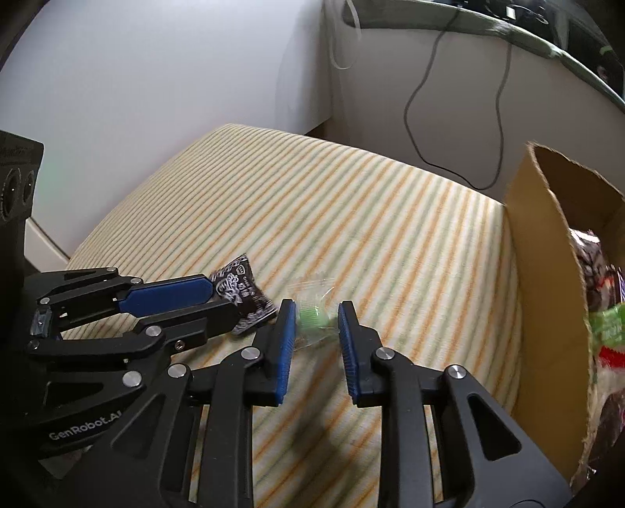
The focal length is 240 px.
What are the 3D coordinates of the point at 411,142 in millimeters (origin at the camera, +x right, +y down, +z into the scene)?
(209, -225, 452)

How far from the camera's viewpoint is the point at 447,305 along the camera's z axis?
120 millimetres

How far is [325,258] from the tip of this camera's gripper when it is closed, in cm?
3.6

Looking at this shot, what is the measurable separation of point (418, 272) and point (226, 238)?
0.431 feet

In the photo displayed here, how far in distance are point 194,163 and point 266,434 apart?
266 mm

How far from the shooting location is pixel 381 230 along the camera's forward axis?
0.511ft

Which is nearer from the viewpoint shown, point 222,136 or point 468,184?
point 222,136

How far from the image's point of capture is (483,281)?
12.4 centimetres

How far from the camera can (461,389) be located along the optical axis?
0.054 m

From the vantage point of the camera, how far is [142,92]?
0.195 metres

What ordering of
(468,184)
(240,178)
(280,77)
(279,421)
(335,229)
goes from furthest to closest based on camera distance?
(468,184), (280,77), (240,178), (335,229), (279,421)

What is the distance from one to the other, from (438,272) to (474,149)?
40.9 cm

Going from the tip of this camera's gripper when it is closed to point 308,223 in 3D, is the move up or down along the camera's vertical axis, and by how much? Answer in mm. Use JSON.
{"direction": "up", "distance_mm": 53}

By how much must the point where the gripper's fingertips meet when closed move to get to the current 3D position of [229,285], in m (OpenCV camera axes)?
(-0.051, -0.014, 0.005)

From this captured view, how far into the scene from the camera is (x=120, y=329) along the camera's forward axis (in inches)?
4.91

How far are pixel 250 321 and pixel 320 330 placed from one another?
1.50 inches

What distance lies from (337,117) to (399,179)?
1.445 ft

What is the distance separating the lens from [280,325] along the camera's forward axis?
0.096 meters

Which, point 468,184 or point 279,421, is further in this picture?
point 468,184

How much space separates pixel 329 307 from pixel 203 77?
1.136 ft

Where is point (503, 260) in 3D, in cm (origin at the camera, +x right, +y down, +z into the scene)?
(13.2, 1.0, 13.0)

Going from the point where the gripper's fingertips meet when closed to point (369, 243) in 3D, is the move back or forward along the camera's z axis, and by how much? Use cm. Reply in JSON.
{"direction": "forward", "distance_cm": 2.2}

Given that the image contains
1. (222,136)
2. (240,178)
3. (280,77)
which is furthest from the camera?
(280,77)

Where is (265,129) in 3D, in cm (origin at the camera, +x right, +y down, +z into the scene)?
(-5.9, -14.2, 26.3)

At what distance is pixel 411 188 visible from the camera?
0.178m

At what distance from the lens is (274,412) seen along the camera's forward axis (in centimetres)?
9.6

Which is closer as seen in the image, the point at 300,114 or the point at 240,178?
the point at 240,178
